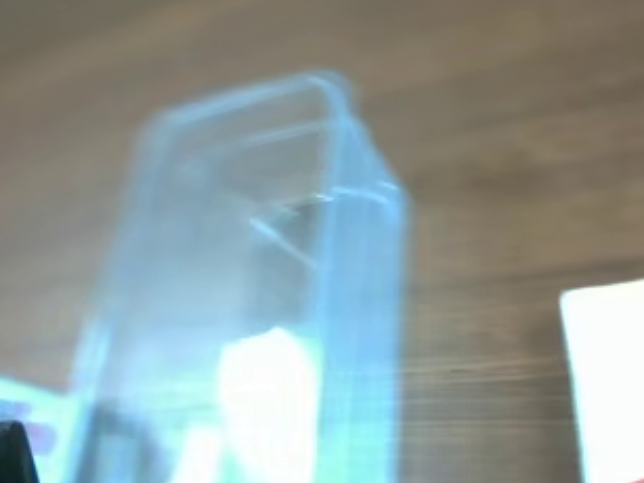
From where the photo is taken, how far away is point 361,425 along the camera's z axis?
34.9 centimetres

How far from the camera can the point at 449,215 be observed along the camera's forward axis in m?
0.39

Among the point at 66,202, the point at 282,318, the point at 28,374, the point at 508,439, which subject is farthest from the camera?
the point at 66,202

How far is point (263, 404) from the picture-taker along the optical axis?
402mm

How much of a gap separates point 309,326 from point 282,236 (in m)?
0.07

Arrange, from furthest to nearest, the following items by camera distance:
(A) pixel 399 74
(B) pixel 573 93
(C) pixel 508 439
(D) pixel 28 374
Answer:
(D) pixel 28 374 > (A) pixel 399 74 > (B) pixel 573 93 > (C) pixel 508 439

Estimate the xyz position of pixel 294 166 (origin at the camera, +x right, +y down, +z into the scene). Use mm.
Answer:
(-15, -44, 400)

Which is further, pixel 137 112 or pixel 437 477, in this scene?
pixel 137 112

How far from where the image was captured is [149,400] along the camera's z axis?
14.58 inches

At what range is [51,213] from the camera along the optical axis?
604 millimetres

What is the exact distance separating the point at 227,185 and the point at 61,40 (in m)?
0.38

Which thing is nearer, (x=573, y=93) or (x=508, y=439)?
(x=508, y=439)

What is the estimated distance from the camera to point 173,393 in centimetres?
44.0

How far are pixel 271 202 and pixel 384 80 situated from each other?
0.12m

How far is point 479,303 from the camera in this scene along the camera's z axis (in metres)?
0.36

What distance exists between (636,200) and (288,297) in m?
0.21

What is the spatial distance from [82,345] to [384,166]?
0.857 ft

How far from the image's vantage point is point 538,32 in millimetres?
417

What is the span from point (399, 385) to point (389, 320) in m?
0.04

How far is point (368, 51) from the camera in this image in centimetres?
48.9

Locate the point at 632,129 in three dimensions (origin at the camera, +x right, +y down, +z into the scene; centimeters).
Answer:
(17.0, -6.1, 35.6)

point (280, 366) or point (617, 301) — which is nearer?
point (617, 301)

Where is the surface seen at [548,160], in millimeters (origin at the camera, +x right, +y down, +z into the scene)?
(129, -46, 374)
